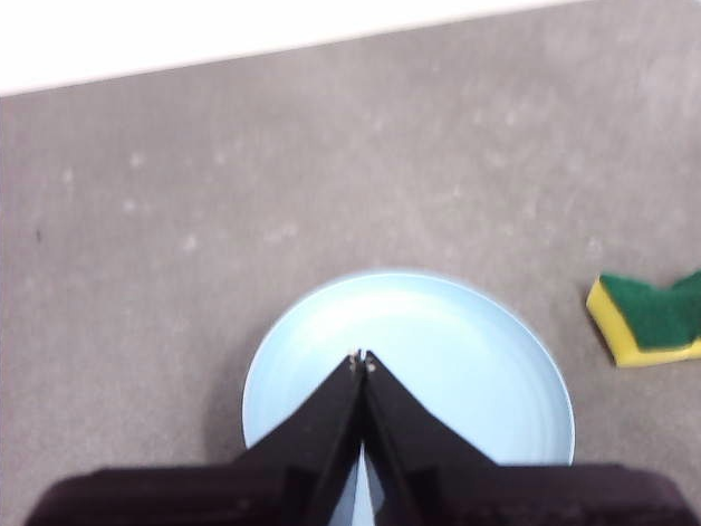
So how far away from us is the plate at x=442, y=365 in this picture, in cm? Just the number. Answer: 35.3
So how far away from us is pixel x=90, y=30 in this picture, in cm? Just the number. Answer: 60.4
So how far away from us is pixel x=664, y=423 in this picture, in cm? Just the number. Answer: 33.3
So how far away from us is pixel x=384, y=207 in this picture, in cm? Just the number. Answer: 48.4
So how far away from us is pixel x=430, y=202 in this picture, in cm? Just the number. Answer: 49.0
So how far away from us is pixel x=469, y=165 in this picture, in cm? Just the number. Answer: 53.5
